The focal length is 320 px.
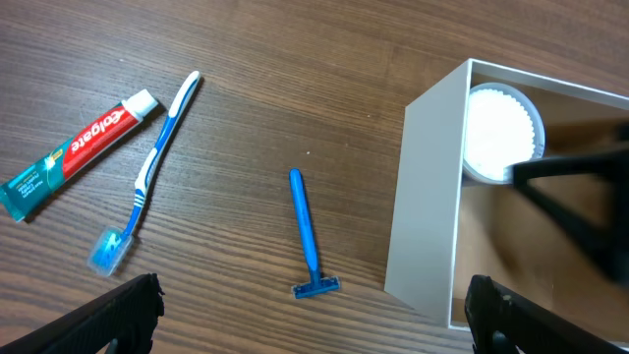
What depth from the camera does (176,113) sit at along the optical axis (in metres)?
0.278

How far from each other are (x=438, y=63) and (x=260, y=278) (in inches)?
11.17

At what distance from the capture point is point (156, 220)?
274 mm

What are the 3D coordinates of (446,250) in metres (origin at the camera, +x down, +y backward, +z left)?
(0.048, -0.210, -0.087)

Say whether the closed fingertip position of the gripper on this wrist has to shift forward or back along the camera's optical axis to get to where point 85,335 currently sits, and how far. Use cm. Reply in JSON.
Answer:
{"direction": "back", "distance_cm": 3.0}

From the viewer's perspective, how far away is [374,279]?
298mm

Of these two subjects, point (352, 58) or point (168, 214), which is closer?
point (168, 214)

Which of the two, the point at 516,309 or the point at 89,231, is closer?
the point at 516,309

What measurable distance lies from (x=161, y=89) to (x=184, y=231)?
0.425 feet

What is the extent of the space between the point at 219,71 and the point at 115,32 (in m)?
0.099

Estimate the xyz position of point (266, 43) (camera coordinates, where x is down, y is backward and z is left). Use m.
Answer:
(-0.131, -0.311, 0.047)

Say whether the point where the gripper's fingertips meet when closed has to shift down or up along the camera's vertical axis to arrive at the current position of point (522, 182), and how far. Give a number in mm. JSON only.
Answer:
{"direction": "up", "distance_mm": 31}

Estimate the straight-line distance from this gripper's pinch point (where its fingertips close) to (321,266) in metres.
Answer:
0.202

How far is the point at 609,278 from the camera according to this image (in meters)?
0.142

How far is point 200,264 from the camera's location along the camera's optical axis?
0.275 meters

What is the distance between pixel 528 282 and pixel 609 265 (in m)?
0.211

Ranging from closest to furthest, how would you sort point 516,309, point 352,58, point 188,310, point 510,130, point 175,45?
point 516,309, point 510,130, point 188,310, point 175,45, point 352,58

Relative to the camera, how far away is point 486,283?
0.086 meters

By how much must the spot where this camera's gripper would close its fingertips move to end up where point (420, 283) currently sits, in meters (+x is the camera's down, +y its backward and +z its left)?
(0.045, -0.142, -0.079)

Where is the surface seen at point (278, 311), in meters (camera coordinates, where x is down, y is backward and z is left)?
(0.118, -0.281, 0.032)

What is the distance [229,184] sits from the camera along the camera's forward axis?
0.943 feet

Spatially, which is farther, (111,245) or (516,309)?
(111,245)

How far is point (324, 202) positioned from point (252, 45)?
0.545 feet

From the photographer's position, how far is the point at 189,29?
0.300 m

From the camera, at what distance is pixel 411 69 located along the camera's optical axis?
0.333 m

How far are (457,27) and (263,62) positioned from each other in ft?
0.715

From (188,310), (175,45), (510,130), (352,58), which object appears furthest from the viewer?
(352,58)
